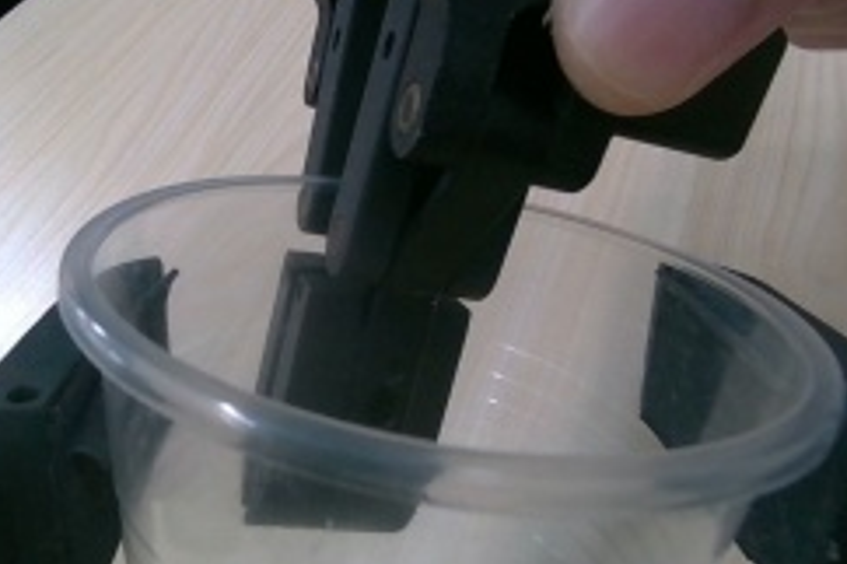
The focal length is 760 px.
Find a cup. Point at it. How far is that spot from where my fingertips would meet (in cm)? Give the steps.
Where the fingertips would meet: pixel (397, 310), depth: about 11.4 cm
Cup: pixel (509, 548), depth: about 5.9 cm
Ahead = object depth - fingertip depth = 5.9 - 11.4 = -5.5 cm
Right of the fingertips: about 0.4 cm
Down from the fingertips: about 1.5 cm
Distance = sqrt(ahead^2 + right^2 + down^2) = sqrt((-5.5)^2 + 0.4^2 + 1.5^2) = 5.7 cm
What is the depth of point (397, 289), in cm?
9.7
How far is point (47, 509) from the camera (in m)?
0.071
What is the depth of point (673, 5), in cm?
6.3
